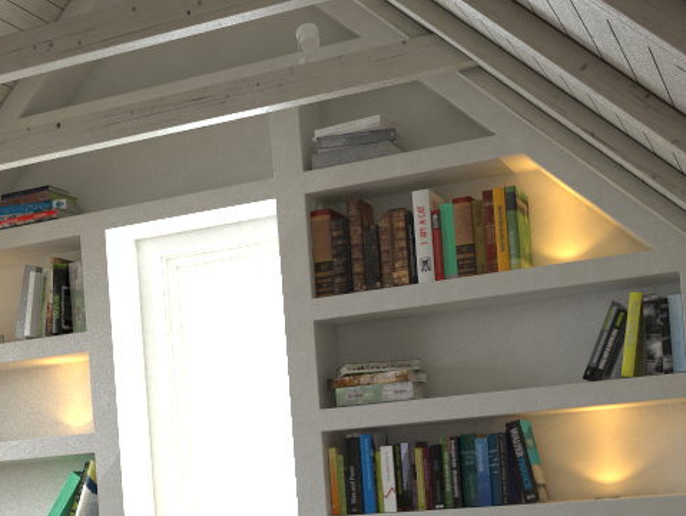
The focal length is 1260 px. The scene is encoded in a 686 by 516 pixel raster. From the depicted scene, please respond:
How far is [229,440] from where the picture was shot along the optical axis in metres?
4.24

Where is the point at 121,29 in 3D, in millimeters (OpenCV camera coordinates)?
(-487, -492, 2839)

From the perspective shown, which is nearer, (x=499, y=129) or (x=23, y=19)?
(x=499, y=129)

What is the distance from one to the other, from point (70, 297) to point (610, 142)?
7.19ft

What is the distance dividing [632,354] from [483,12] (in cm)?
175

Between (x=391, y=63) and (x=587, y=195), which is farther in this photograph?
(x=587, y=195)

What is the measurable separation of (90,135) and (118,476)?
111cm

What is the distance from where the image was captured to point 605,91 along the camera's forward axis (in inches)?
74.3

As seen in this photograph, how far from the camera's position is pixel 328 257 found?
3857mm

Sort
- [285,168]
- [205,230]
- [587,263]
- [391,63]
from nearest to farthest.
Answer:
[391,63] → [587,263] → [285,168] → [205,230]

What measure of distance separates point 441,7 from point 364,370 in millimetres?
1346

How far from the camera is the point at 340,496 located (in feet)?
12.3

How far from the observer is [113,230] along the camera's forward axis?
13.5ft

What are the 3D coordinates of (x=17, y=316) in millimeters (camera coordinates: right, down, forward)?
(-1092, 186, 4196)

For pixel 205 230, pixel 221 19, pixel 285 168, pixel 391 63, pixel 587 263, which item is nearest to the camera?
pixel 221 19

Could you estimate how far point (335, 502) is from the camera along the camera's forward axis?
12.2 feet

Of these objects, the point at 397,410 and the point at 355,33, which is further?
the point at 355,33

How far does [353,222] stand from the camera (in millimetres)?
3843

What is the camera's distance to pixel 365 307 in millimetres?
3757

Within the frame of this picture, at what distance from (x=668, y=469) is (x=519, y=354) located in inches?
21.1

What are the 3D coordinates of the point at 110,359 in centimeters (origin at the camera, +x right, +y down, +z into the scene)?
(-75, 32, 403)

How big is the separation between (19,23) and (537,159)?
1714 millimetres

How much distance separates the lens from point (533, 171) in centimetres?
386
